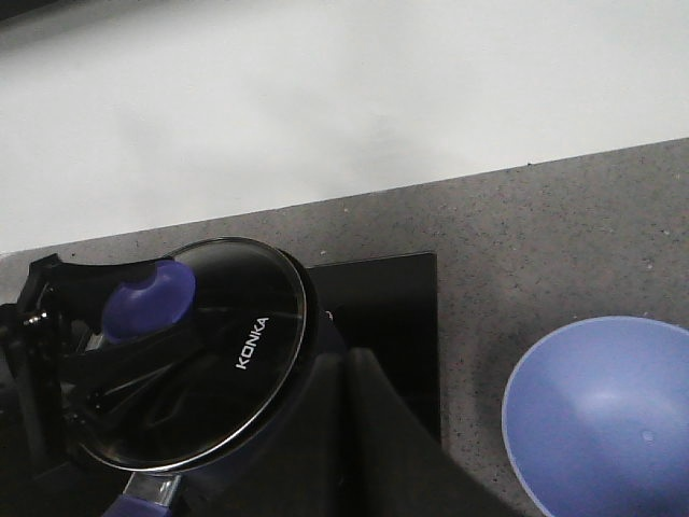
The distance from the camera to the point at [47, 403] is 29.1 cm.
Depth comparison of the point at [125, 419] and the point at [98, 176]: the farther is the point at [98, 176].
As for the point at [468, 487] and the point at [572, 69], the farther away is the point at [572, 69].
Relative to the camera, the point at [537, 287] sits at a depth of 47.3 cm.
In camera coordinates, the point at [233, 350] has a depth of 33.0 cm.
